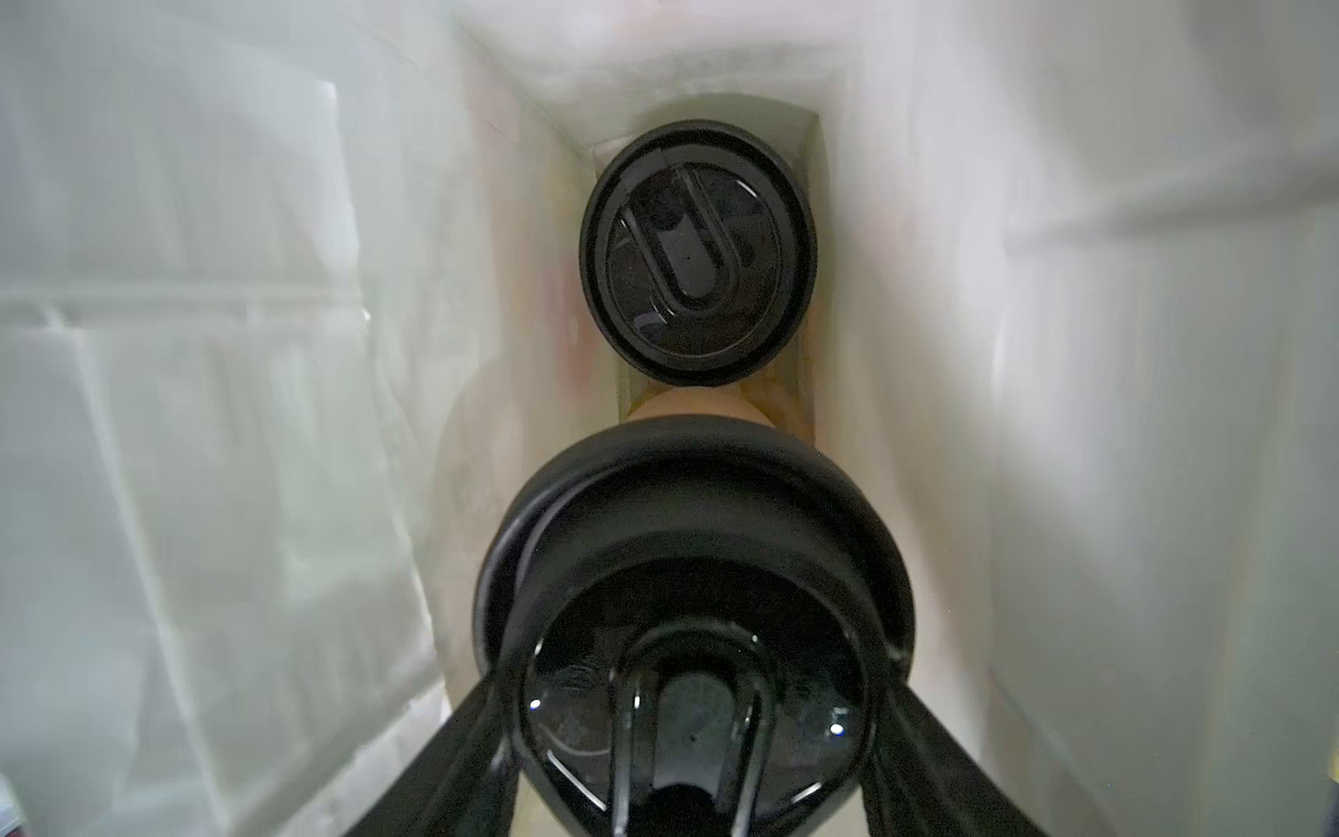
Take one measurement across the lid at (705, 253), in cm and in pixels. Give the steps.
Physical span ≈ 8.0 cm
Endpoints: (581, 253), (815, 253)
Apparent span = 815 - 581 = 234 px
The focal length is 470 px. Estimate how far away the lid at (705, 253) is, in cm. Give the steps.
Distance = focal length * physical span / apparent span = 470 * 8.0 / 234 = 16.1 cm
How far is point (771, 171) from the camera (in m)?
0.153
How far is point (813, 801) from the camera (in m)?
0.074
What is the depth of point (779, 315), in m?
0.165
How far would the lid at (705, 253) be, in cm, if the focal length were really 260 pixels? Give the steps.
Distance = focal length * physical span / apparent span = 260 * 8.0 / 234 = 8.9 cm
